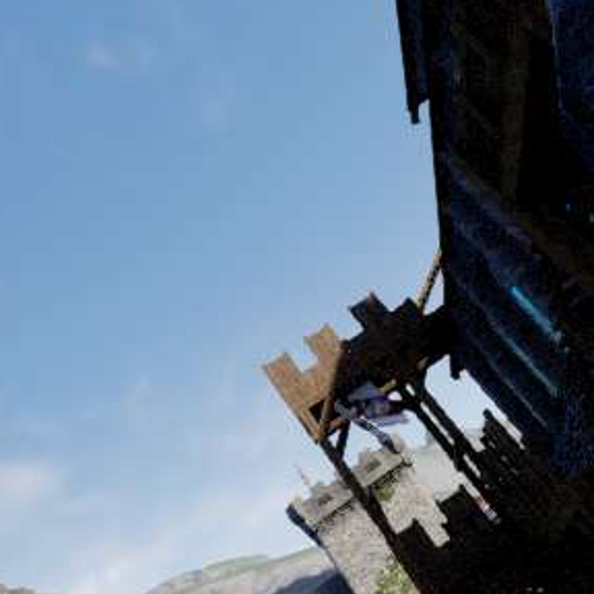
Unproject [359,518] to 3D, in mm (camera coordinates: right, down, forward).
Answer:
(5622, 19110, 54020)

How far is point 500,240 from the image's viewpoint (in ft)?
58.5

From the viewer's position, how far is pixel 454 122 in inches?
655

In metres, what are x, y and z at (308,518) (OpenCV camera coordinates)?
(1.24, 19.21, 54.70)

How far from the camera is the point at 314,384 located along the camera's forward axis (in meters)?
23.9

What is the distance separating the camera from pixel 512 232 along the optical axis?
52.2 feet

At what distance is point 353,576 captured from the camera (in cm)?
5162

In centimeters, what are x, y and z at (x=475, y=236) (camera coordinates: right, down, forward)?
(505, -158, 1818)

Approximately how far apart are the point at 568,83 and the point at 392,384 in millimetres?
23573

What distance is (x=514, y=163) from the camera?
8217 millimetres

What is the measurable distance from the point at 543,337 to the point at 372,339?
7117mm

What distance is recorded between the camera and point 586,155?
11.6ft

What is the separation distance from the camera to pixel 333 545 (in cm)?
5339

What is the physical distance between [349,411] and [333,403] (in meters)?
0.93

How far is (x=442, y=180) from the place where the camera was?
722 inches
